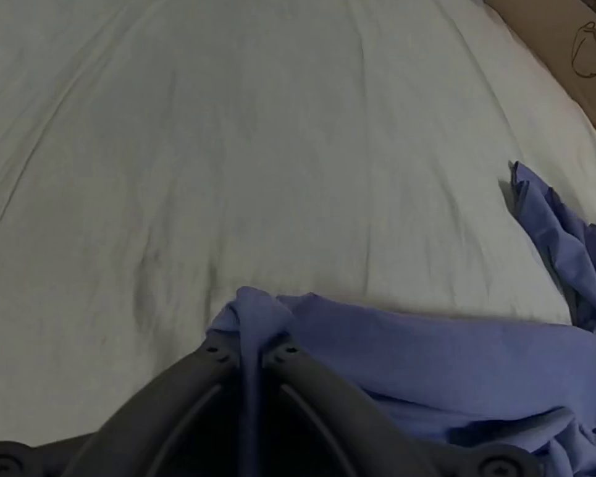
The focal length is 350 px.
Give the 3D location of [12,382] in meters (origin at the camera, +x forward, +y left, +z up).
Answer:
(0.145, 0.155, -0.091)

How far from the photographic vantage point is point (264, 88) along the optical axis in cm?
31.1

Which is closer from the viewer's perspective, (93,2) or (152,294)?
(152,294)

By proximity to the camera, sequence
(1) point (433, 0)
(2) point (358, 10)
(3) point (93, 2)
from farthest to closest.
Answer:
1. (1) point (433, 0)
2. (2) point (358, 10)
3. (3) point (93, 2)

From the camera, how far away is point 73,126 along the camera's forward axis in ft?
0.769

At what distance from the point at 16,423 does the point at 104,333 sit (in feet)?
0.258

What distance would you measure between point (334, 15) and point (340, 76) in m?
0.167

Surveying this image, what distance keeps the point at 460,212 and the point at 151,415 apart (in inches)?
11.80

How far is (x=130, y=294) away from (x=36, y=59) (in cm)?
28.1

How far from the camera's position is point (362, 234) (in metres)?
0.260

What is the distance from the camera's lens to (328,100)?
327 millimetres

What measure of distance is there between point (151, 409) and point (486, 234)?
0.309 meters

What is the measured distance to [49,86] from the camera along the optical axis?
24.7 cm

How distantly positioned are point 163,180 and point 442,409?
0.242 metres

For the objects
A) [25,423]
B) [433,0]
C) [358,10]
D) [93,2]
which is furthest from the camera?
[433,0]

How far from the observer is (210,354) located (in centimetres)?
9.4

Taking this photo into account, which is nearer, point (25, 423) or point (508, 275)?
point (25, 423)

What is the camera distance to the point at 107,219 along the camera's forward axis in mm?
210

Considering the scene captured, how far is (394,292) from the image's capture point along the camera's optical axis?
0.243m

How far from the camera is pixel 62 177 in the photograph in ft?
0.695

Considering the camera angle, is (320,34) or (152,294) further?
(320,34)

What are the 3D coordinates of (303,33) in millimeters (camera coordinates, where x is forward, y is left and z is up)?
(387, -13, 254)

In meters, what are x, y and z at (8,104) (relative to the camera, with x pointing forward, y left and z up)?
(0.225, 0.259, 0.112)
